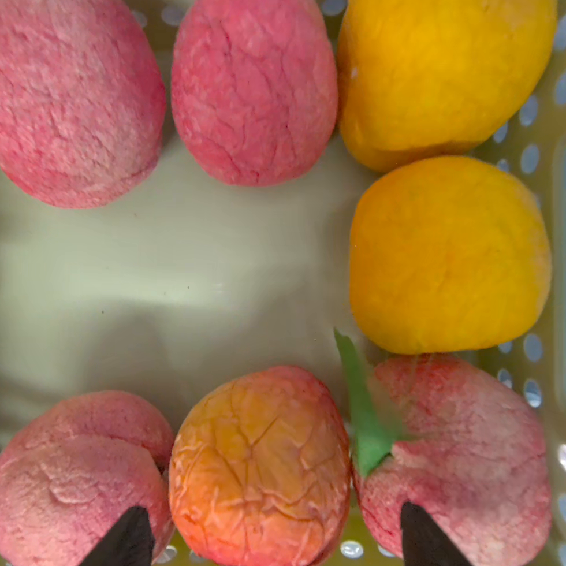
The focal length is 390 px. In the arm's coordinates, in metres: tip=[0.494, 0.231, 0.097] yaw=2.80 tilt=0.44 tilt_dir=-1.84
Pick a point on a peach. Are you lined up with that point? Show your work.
Peach: at (261, 474)
Where the gripper would land: (279, 486)
Offset right in the image ~ -0.005 m
Offset up in the image ~ 0.002 m
Image right, in the arm's axes = (cos(yaw), sin(yaw)) = (cos(2.80), sin(2.80)) = (-0.942, 0.335)
Image up, in the arm's axes = (-sin(yaw), cos(yaw)) = (-0.335, -0.942)
Move = offset right * image right + offset up * image up = -0.005 * (-0.942, 0.335) + 0.002 * (-0.335, -0.942) = (0.004, -0.004) m
New position = tip + move = (0.494, 0.231) + (0.004, -0.004) = (0.498, 0.227) m
Length of the move = sqrt(0.004**2 + (-0.004)**2) = 0.006 m
Lined up (within 0.02 m)? 0.006 < 0.02, so yes
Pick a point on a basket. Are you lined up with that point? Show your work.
Basket: at (180, 289)
Where the gripper would land: (279, 486)
Offset right in the image ~ -0.044 m
Offset up in the image ~ 0.055 m
Image right, in the arm's axes = (cos(yaw), sin(yaw)) = (cos(2.80), sin(2.80)) = (-0.942, 0.335)
Image up, in the arm's axes = (-sin(yaw), cos(yaw)) = (-0.335, -0.942)
Move = offset right * image right + offset up * image up = -0.044 * (-0.942, 0.335) + 0.055 * (-0.335, -0.942) = (0.023, -0.067) m
New position = tip + move = (0.494, 0.231) + (0.023, -0.067) = (0.517, 0.164) m
Length of the move = sqrt(0.023**2 + (-0.067)**2) = 0.071 m
Lined up (within 0.02 m)? 0.071 >= 0.02, so no
